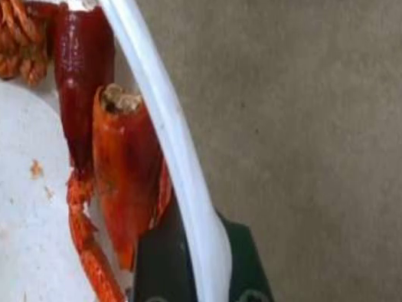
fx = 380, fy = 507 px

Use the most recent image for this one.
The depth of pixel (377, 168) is 26.8 inches.
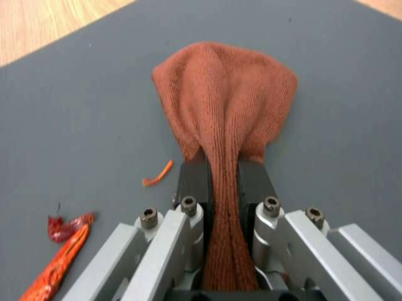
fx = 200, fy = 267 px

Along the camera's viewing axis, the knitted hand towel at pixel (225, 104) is 5.3 inches out.
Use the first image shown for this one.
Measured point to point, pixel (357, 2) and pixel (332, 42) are 2.4 inches apart.
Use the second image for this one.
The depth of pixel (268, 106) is 5.9 inches.
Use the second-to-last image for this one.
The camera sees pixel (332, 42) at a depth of 27.3 inches.
